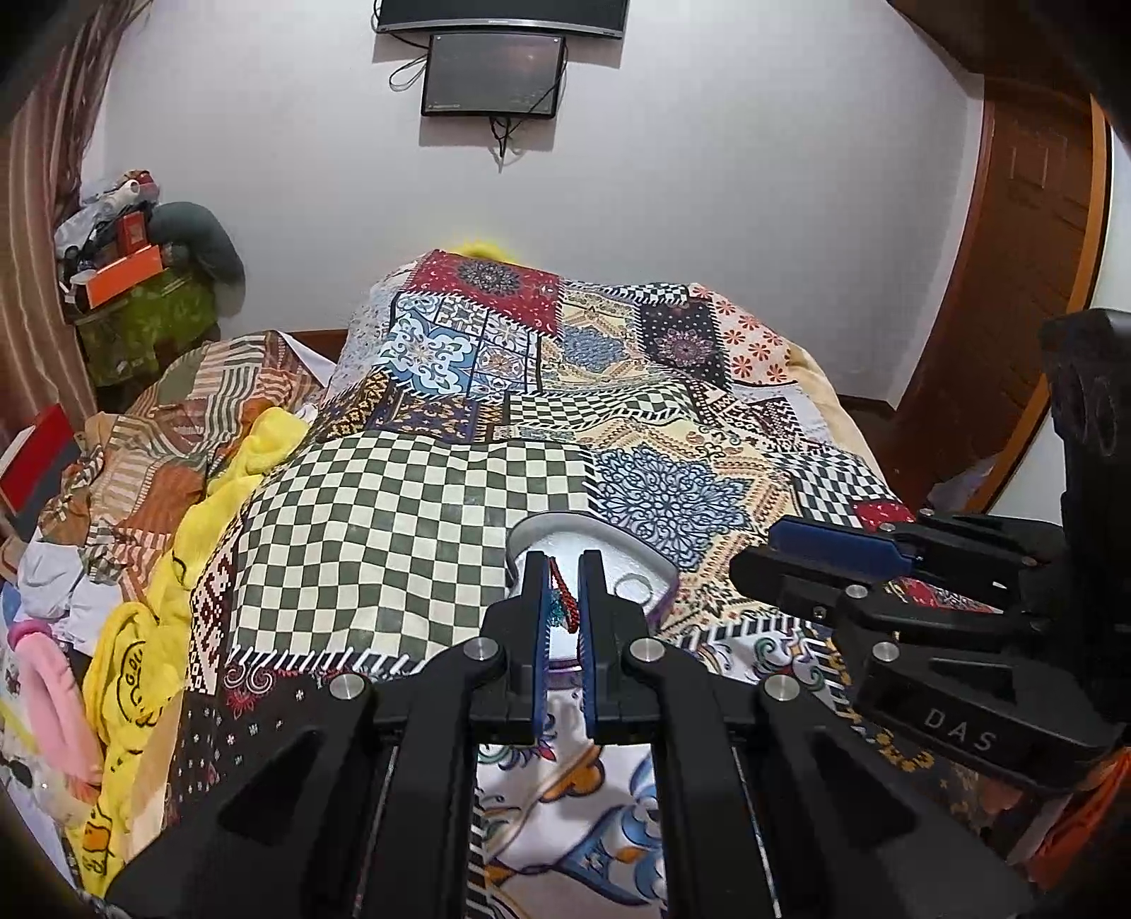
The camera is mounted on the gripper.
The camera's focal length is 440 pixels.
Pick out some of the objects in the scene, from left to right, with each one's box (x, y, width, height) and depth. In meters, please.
patchwork bedspread: [168, 252, 770, 667], 0.452 m
yellow cloth: [452, 240, 68, 25], 1.265 m

